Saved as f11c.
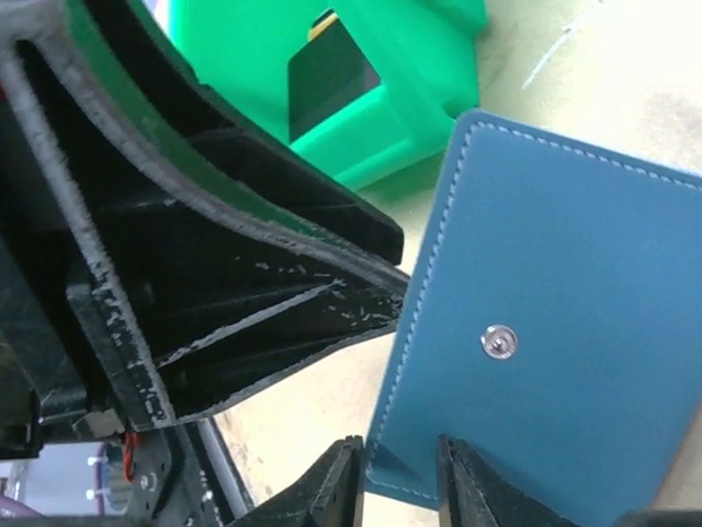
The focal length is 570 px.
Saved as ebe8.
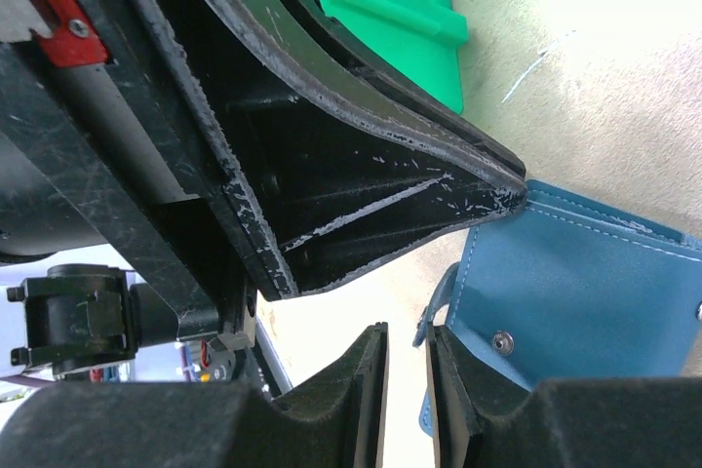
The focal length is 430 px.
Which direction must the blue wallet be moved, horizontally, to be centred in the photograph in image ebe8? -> Left.
